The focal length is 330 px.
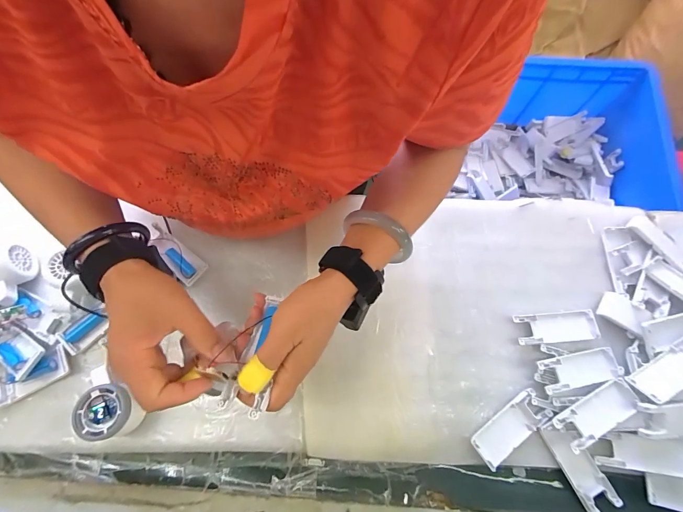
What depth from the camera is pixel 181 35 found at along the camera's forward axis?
183 millimetres

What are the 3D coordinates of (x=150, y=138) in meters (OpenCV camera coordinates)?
(-0.130, -0.080, 0.223)

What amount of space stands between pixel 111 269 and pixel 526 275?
1.652 feet

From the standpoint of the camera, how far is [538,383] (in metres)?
0.424

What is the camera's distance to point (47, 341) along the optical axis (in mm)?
424

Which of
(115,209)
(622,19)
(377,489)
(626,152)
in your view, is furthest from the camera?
(622,19)

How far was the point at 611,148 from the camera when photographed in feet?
2.410

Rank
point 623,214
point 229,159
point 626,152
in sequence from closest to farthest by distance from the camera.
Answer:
point 229,159 → point 623,214 → point 626,152

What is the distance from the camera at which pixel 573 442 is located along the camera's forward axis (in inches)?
15.32

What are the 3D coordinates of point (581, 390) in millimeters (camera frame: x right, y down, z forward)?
(308, 173, 422)

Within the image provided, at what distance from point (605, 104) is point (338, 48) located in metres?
0.888

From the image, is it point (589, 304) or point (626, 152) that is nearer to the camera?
point (589, 304)

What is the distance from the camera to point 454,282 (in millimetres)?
464

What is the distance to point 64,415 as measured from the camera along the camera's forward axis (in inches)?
16.09

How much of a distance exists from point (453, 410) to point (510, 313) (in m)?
0.155

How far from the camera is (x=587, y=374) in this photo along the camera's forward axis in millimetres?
421

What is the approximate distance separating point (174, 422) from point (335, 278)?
30.6 centimetres

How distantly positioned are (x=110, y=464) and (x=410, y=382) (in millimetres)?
378

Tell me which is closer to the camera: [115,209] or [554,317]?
[115,209]

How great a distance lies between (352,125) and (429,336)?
1.045 feet

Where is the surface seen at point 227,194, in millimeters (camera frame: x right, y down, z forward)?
(-99, -54, 285)

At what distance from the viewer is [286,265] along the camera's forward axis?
1.595 ft
